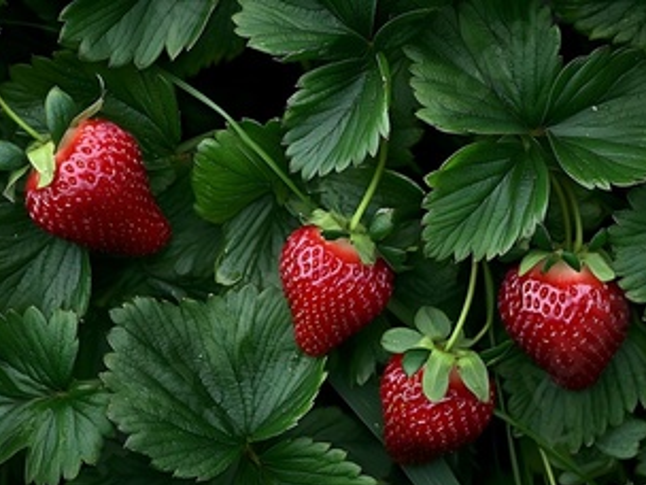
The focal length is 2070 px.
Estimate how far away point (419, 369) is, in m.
0.49
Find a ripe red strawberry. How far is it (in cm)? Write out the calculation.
Pixel: (98, 194)
Opposite edges: (58, 147), (151, 252)
Size in pixels = √((151 - 58)² + (252 - 147)²) = 140 px
Actual size ≈ 3.4 cm
Depth = focal length · actual size / size in pixels = 2070 · 3.4 / 140 = 50.3 cm
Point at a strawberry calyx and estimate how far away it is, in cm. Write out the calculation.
Pixel: (438, 356)
Opposite edges: (392, 328), (489, 394)
Size in pixels = √((489 - 392)² + (394 - 328)²) = 117 px
Actual size ≈ 2.8 cm
Depth = focal length · actual size / size in pixels = 2070 · 2.8 / 117 = 49.5 cm
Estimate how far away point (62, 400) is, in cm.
50.1
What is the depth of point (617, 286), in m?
0.50
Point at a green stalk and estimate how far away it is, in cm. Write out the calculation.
Pixel: (239, 132)
Opposite edges: (162, 71), (309, 198)
Size in pixels = √((309 - 162)² + (198 - 71)²) = 194 px
Actual size ≈ 4.7 cm
Depth = focal length · actual size / size in pixels = 2070 · 4.7 / 194 = 50.1 cm
